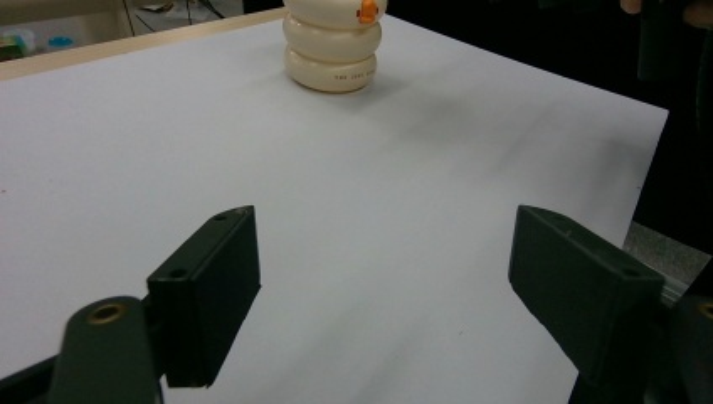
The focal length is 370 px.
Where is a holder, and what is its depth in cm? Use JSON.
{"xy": [333, 44], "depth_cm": 33.9}
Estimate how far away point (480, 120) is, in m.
0.378
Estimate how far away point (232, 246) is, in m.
0.082
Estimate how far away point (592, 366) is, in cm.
7.6
